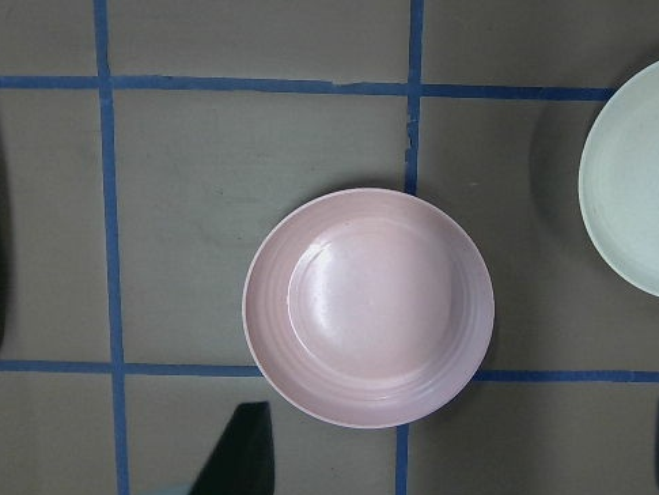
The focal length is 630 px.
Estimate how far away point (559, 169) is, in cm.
51.4
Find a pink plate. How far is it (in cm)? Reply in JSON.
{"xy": [370, 308], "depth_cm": 52.7}
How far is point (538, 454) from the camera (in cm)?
55.6
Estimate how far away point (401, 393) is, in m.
0.53
